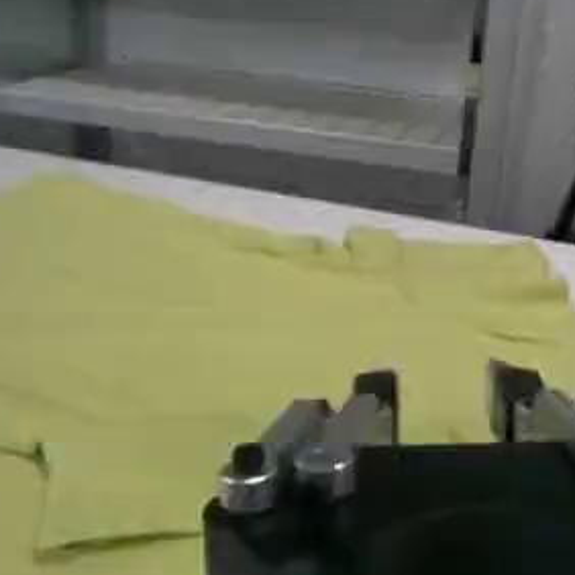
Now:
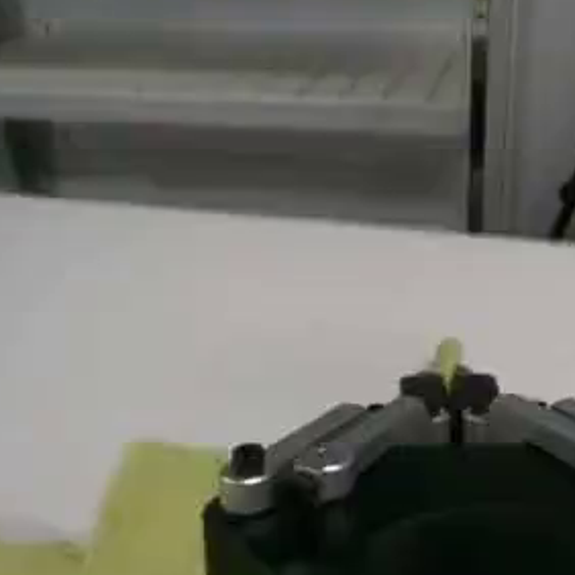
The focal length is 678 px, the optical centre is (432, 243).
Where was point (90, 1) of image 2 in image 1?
[161, 37]
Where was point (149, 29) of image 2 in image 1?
[207, 66]
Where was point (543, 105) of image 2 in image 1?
[536, 163]
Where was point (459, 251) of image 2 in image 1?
[421, 230]
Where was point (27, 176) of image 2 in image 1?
hidden
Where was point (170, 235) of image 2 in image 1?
[229, 202]
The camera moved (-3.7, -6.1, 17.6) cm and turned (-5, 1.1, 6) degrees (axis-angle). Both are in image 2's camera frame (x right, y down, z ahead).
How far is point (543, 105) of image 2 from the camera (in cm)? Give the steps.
Match in image 1: (536, 163)
Lens distortion: small
Corrected for the turn = (536, 163) rotated by (5, -1.1, -6) degrees = (512, 93)
Disparity in x = 512 - 543 = -31 px
Pixels from centre = 512 - 432 = 80 px
Depth = (focal length * move right - pixels from centre * move ahead) / disparity = (678 * (-3.7) - 80 * 17.6) / (-31) = (-2508.6 - 1408) / (-31) = -3916.6 / (-31) = 126.3 cm
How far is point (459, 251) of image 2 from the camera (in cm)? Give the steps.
Match in image 1: (421, 230)
Lens distortion: small
Corrected for the turn = (421, 230) rotated by (5, -1.1, -6) degrees = (403, 173)
Disparity in y = 173 - 251 = -78 px
Pixels from centre = 173 - 243 = -70 px
Depth = (focal length * move down - pixels from centre * move ahead) / disparity = (678 * (-6.1) - (-70) * 17.6) / (-78) = (-4135.8 - (-1232)) / (-78) = -2903.8 / (-78) = 37.2 cm
